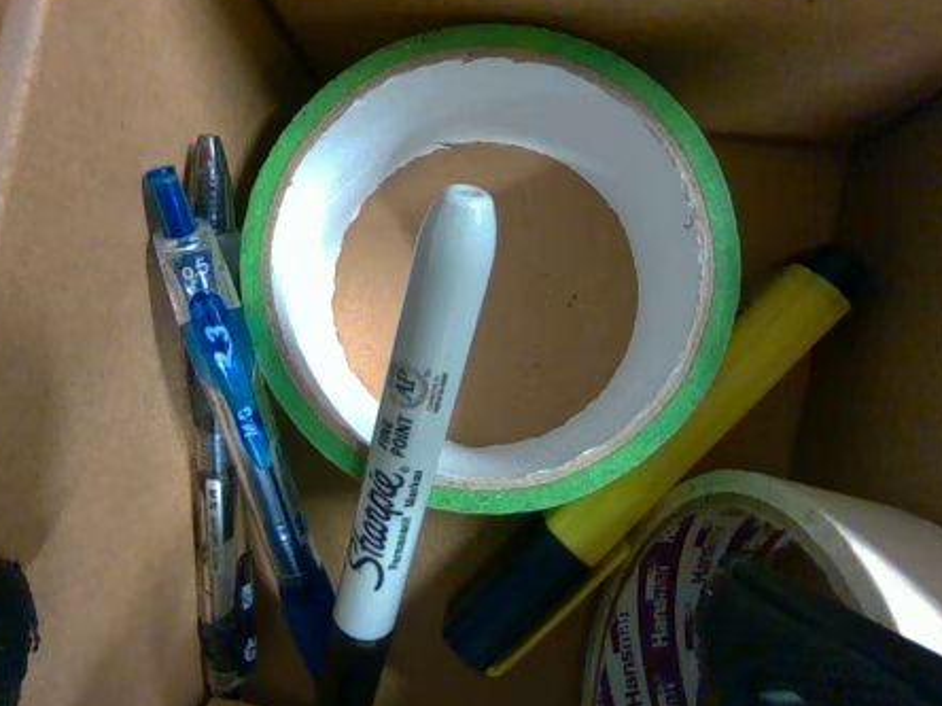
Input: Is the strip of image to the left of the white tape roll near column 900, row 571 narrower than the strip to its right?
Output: no
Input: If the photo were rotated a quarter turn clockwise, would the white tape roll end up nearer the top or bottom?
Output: bottom
